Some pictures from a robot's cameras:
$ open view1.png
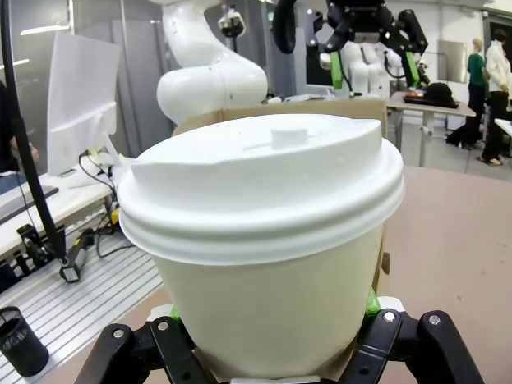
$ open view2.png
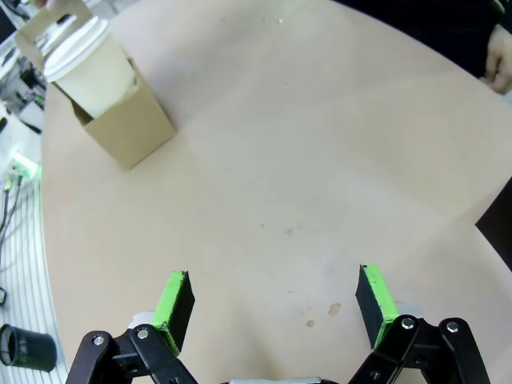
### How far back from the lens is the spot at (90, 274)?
Approximately 0.309 m

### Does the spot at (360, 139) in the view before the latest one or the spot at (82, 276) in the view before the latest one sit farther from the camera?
The spot at (82, 276) in the view before the latest one

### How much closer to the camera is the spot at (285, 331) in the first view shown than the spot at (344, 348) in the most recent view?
0.126 m

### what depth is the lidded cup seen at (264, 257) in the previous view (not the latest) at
Approximately 0.061 m

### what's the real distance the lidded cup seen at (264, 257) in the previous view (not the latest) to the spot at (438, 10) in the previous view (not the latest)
Approximately 6.530 m

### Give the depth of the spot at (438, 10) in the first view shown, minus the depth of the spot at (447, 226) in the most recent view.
4.018 m

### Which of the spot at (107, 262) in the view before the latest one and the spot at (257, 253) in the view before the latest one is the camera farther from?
The spot at (107, 262) in the view before the latest one

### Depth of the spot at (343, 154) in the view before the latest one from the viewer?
Approximately 0.065 m

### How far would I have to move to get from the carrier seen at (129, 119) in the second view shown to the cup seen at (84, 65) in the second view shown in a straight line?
Approximately 0.085 m

